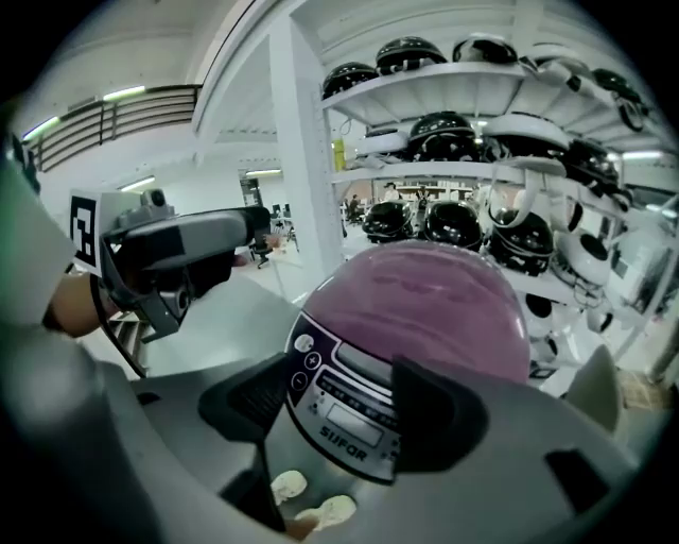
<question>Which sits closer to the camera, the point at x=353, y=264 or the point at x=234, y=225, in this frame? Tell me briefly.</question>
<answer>The point at x=234, y=225, it seems.</answer>
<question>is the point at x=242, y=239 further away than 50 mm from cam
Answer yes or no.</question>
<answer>Yes</answer>
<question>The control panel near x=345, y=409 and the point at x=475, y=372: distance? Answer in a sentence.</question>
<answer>It comes to 98 mm.</answer>
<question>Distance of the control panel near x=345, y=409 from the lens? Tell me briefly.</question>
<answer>94 mm from the camera.</answer>
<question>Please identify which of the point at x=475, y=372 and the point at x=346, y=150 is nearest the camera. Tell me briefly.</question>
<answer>Going with the point at x=475, y=372.</answer>
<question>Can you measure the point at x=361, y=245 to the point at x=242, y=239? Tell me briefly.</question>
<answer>Somewhere around 942 mm.</answer>
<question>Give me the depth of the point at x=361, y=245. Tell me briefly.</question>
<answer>About 998 mm.</answer>
